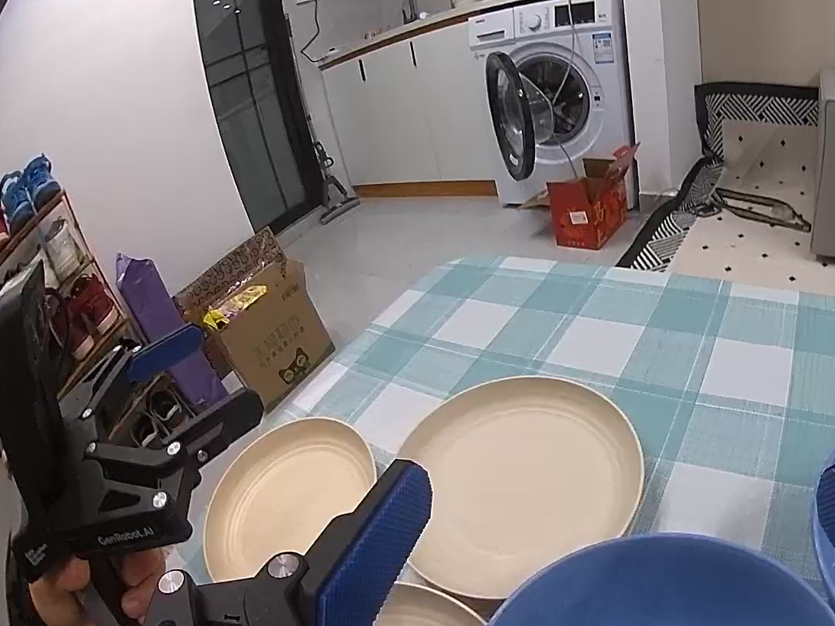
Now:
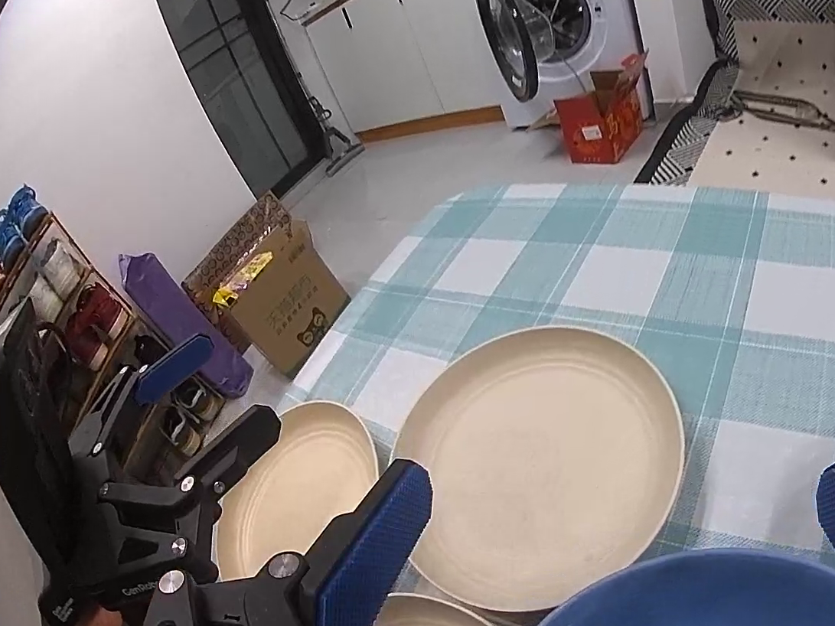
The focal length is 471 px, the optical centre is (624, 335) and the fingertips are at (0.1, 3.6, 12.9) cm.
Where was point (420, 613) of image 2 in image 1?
[406, 601]
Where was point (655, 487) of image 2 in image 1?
[616, 511]
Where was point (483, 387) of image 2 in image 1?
[475, 422]
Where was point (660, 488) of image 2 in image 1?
[620, 512]
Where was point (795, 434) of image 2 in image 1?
[738, 476]
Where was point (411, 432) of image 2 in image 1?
[408, 452]
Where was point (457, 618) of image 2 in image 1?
[439, 605]
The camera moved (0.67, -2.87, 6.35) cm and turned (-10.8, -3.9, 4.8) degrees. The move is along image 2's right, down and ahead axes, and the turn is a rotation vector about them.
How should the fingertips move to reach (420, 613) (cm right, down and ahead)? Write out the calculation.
In image 1: (406, 601)
Lens distortion: large, but it mostly cancels out here
With the camera's turn undone = (406, 601) rotated by (10.8, 3.9, -4.8) degrees = (477, 503)
Disparity in y = 503 − 613 = -110 px
Pixels from centre = 503 − 335 = 168 px
Depth = (focal length × move down − pixels from centre × move ahead) ÷ disparity = (471 × (-2.87) − 168 × 6.35) ÷ (-110) = (-1351.77 − 1066.8) ÷ (-110) = -2418.57 ÷ (-110) = 22.0 cm
Right of the camera ≈ -11.9 cm
Down from the camera ≈ 16.2 cm
Offset = (right, down, depth) − fingertips = (-11.9, 16.2, 22.0) − (0.1, 3.6, 12.9) = (-12.0, 12.6, 9.1) cm
Is that point where the fingertips would close? no
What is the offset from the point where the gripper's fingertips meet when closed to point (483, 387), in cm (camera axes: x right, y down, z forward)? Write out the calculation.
In image 1: (475, 422)
Lens distortion: too large to triangulate
Depth by eye ≈ 33.9 cm
Right of the camera ≈ -10.5 cm
Down from the camera ≈ 3.9 cm
Offset = (right, down, depth) − fingertips = (-10.5, 3.9, 33.9) − (0.1, 3.6, 12.9) = (-10.6, 0.3, 21.0) cm
Is that point where the fingertips would close? no
